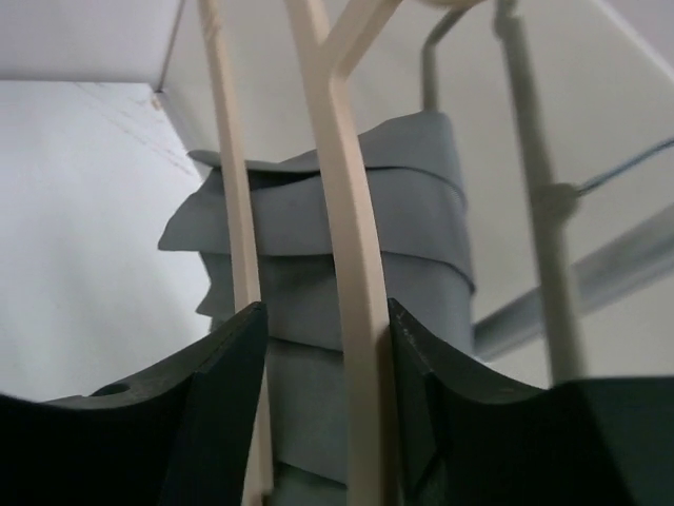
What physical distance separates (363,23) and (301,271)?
10.8 cm

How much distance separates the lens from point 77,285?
53.8cm

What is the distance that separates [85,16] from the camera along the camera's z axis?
634 mm

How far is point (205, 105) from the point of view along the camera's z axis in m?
0.721

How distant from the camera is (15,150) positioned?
23.20 inches

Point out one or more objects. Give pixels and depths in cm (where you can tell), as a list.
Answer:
- hanger (353, 211)
- grey pleated cloth (302, 289): 19.4 cm

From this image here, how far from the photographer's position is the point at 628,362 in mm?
352

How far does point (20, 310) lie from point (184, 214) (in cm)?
38.5

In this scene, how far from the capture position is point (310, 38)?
152 millimetres

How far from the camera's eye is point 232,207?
0.724 feet

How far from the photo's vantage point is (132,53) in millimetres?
726

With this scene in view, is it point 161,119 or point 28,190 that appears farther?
point 161,119

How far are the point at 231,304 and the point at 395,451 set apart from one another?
14.6 cm

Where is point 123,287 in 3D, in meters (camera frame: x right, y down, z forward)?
(-0.295, 0.043, 0.567)

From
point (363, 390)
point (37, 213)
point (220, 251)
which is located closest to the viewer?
point (363, 390)

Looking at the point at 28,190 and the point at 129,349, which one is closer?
the point at 129,349

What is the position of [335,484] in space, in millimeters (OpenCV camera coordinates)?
(-1, 91, 165)
